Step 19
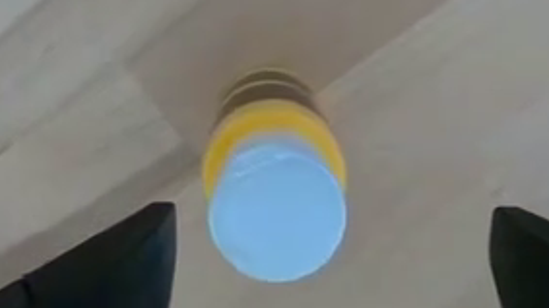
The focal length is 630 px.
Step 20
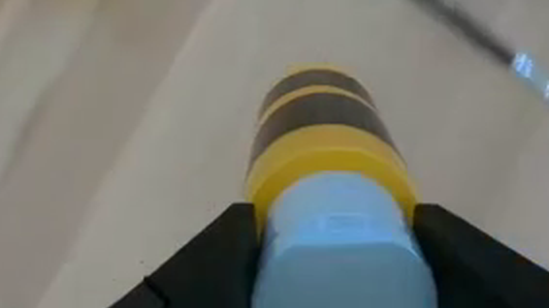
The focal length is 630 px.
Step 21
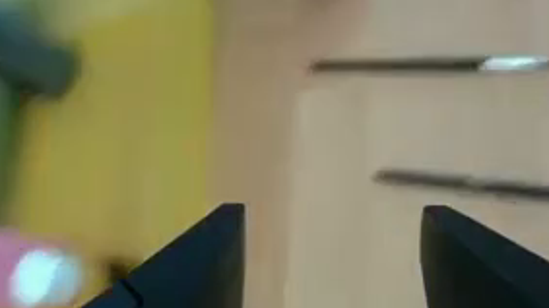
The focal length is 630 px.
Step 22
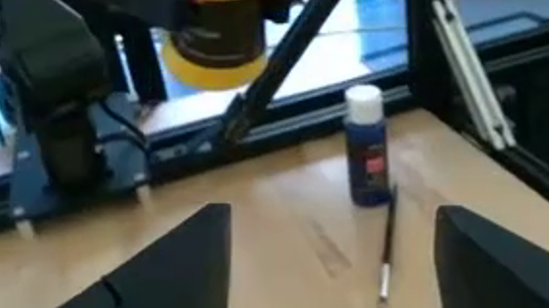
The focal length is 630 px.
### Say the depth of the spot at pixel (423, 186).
537 mm

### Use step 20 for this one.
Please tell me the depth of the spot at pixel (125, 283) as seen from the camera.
334 mm

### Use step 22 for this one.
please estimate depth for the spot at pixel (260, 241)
505 mm

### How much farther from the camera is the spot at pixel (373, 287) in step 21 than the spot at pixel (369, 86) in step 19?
124 mm

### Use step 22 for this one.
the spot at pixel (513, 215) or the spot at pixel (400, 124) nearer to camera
the spot at pixel (513, 215)

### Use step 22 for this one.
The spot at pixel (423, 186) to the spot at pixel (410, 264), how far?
100 mm

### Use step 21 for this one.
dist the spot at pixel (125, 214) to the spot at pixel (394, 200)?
186 mm

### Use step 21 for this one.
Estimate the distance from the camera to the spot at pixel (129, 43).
467 mm

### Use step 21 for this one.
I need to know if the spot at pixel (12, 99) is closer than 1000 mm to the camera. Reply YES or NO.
YES

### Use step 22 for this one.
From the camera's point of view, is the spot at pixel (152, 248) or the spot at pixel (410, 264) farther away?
the spot at pixel (410, 264)

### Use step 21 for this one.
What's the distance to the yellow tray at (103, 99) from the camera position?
465 mm

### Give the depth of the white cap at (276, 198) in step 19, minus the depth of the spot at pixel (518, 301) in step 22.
46 mm

